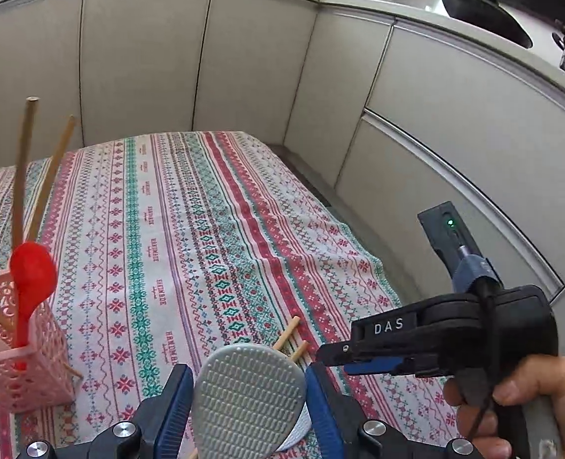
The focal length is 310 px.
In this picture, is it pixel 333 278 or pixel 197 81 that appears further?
pixel 197 81

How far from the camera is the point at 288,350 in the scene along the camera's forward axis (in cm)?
28.4

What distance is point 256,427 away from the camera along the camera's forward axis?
9.9 cm

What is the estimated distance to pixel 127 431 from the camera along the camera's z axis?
0.061 m

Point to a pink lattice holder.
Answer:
(10, 366)

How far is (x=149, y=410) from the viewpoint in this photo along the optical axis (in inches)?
2.92

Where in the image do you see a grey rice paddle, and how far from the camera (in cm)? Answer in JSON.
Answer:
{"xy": [248, 390], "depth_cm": 10.3}

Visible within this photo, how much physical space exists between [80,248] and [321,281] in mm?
304

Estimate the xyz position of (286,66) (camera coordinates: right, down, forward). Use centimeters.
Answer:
(3.1, -64.5, 107.9)

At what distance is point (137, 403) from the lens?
0.662 ft

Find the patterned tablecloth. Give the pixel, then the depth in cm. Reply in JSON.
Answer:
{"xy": [174, 241], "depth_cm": 37.0}

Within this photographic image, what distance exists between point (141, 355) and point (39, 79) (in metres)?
0.981

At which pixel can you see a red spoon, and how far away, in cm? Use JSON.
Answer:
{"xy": [33, 271], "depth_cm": 10.8}

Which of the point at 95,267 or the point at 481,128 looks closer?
the point at 95,267

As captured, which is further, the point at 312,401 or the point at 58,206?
the point at 58,206

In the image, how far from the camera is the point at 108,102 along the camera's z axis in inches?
33.56

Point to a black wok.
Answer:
(482, 9)

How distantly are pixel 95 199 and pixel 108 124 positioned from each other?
2.242 ft

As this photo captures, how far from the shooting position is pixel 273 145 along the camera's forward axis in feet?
4.306

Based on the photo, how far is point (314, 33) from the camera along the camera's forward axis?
1012mm

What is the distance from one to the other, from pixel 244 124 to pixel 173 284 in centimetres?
99.4

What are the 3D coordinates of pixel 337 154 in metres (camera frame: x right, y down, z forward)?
(0.192, -0.266, 1.044)

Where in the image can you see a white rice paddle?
(295, 432)
